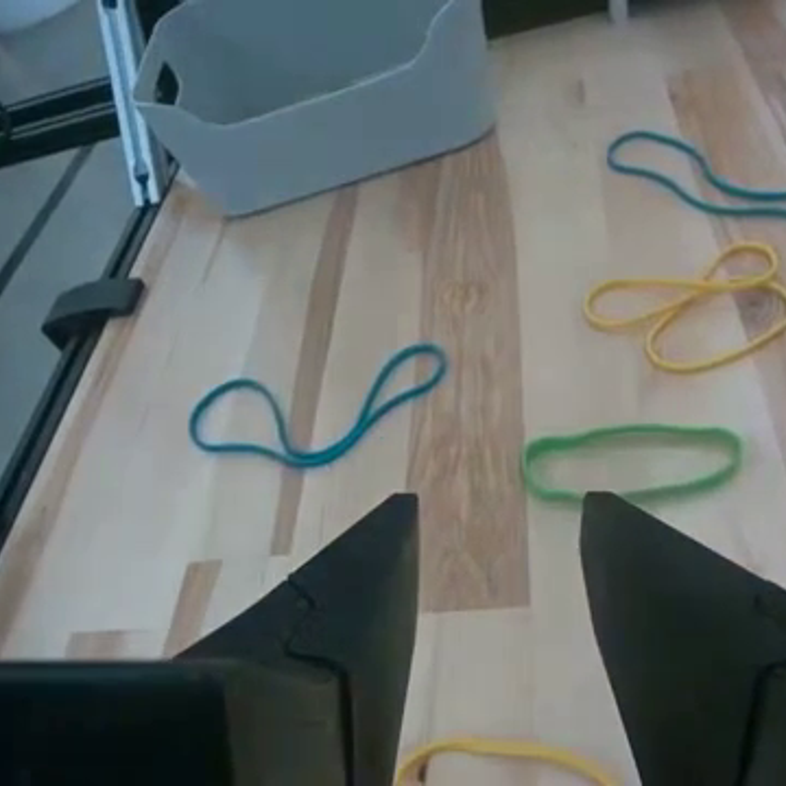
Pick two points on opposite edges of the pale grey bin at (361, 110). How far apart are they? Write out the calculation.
Real span: about 18.7 cm
Edges: (138, 106), (494, 106)
Span in pixels = 494 - 138 = 356 px
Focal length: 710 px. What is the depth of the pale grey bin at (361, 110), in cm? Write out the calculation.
Depth = focal length * real span / span in pixels = 710 * 18.7 / 356 = 37.3 cm
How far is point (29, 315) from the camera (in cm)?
204.5
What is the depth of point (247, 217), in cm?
42.2
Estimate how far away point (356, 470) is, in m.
0.282
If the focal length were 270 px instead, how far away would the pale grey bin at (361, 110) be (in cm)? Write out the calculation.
Depth = focal length * real span / span in pixels = 270 * 18.7 / 356 = 14.2 cm
